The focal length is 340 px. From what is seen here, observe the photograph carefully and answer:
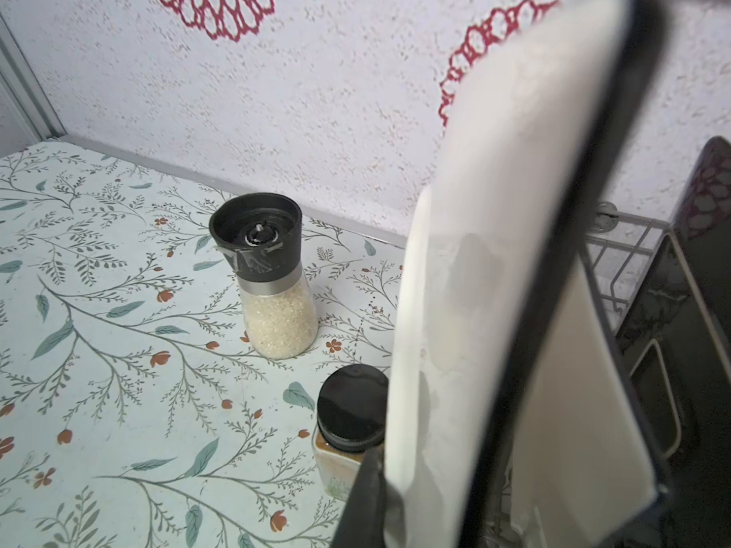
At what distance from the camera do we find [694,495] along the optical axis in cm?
12.5

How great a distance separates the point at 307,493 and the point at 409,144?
346 mm

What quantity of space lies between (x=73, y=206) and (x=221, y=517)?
1.411 feet

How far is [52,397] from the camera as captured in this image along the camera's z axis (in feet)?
1.014

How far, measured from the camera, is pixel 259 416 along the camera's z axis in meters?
0.293

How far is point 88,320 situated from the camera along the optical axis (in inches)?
14.24

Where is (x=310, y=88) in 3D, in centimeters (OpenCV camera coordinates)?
(-6.3, -20.8, 42.1)

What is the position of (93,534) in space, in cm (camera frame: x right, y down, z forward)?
(-17.0, 15.5, 24.2)

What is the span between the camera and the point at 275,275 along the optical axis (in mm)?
263

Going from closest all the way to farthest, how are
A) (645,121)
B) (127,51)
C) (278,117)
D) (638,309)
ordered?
(638,309), (645,121), (278,117), (127,51)

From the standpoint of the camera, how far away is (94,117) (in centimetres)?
61.0

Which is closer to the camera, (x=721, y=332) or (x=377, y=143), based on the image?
(x=721, y=332)

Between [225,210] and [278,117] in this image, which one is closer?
[225,210]

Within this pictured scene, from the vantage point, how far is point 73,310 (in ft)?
1.217

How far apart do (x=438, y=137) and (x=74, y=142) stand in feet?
2.020

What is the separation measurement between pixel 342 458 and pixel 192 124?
512 millimetres

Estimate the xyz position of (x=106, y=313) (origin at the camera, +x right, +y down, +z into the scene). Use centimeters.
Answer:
(-24.7, 3.6, 36.8)

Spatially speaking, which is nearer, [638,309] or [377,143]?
[638,309]

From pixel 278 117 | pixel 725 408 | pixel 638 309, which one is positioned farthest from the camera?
pixel 278 117

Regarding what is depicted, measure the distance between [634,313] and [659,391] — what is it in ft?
0.190

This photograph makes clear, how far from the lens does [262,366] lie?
1.063ft

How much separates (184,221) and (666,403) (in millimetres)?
507

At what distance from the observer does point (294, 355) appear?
32.6cm
